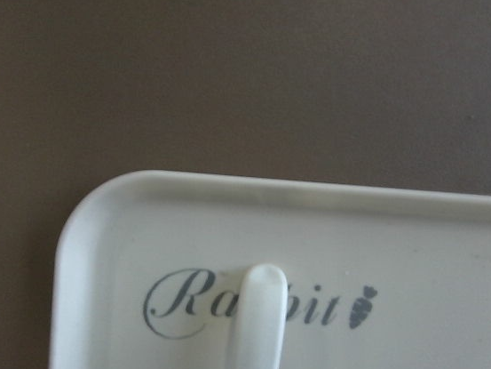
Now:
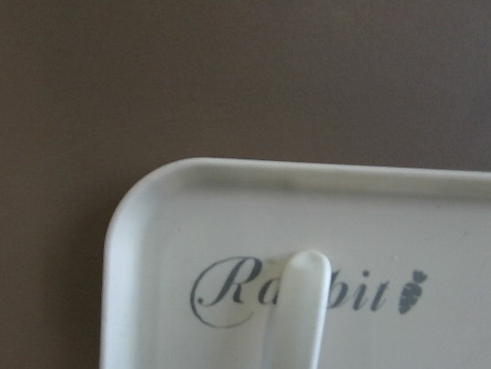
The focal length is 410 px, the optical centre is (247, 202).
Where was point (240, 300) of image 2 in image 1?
[192, 312]
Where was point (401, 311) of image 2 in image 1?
[351, 326]
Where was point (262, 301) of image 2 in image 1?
[214, 313]
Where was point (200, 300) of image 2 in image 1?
[152, 310]
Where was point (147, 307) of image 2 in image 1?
[100, 316]
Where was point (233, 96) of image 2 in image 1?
[191, 109]
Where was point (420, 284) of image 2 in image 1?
[370, 300]
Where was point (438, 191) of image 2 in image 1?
[388, 209]
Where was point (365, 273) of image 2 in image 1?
[316, 287]
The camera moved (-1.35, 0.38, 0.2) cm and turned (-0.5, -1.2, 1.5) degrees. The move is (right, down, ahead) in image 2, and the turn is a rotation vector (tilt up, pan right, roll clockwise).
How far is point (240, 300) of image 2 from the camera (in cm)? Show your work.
Match in image 1: (192, 312)
Lens distortion: small
Without the rotation = (192, 312) rotated by (0.5, 1.2, -1.5) degrees = (204, 309)
Disparity in x = 204 − 240 = -36 px
Pixels from centre = 204 − 247 = -43 px
Depth = (focal length × move right − pixels from centre × move ahead) / disparity = (410 × (-1.35) − (-43) × 0.2) / (-36) = (-553.5 − (-8.6)) / (-36) = -544.9 / (-36) = 15.1 cm
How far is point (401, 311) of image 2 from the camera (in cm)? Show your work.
Match in image 1: (351, 326)
Lens distortion: small
Without the rotation = (351, 326) rotated by (0.5, 1.2, -1.5) degrees = (363, 320)
Disparity in x = 363 − 401 = -38 px
Pixels from centre = 363 − 247 = 116 px
Depth = (focal length × move right − pixels from centre × move ahead) / disparity = (410 × (-1.35) − 116 × 0.2) / (-38) = (-553.5 − 23.2) / (-38) = -576.7 / (-38) = 15.2 cm
